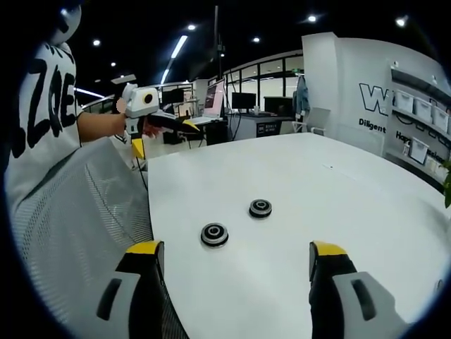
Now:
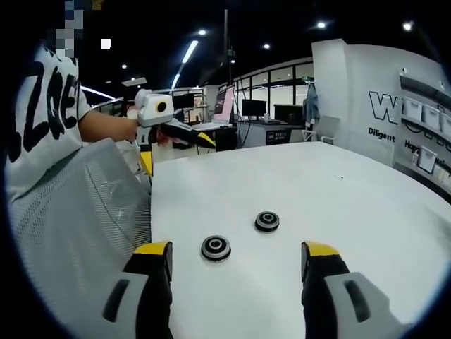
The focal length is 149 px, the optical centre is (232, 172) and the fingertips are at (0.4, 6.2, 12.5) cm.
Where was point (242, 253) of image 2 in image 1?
[238, 239]
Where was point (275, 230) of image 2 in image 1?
[268, 216]
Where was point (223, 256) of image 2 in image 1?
[222, 242]
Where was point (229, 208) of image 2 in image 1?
[223, 197]
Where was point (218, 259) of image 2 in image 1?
[217, 244]
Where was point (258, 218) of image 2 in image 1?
[252, 205]
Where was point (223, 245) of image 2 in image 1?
[221, 231]
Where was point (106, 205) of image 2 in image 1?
[106, 203]
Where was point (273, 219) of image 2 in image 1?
[265, 206]
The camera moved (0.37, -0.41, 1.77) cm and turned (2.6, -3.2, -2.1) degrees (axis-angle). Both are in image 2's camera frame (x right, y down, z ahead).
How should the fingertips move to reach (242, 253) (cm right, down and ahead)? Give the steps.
Same point in image 1: (238, 239)
Lens distortion: too large to triangulate
Depth ≈ 20.4 cm
Right of the camera ≈ 1.5 cm
Down from the camera ≈ 12.2 cm
From the fingertips = (right, down, depth) - fingertips = (1.5, 12.2, 20.4) - (0.4, 6.2, 12.5) = (1.1, 6.0, 7.9) cm
Between the fingers? no
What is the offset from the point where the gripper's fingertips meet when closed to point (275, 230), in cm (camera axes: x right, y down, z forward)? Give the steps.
Same point in image 1: (268, 216)
Lens distortion: small
With the camera's turn undone = (268, 216) rotated by (-2.6, 3.2, 2.1) degrees = (276, 226)
Parallax in y = 226 - 230 = -4 px, too small to triangulate
Depth ≈ 24.6 cm
Right of the camera ≈ 7.8 cm
Down from the camera ≈ 10.3 cm
From the fingertips = (right, down, depth) - fingertips = (7.8, 10.3, 24.6) - (0.4, 6.2, 12.5) = (7.4, 4.1, 12.1) cm
Between the fingers? no
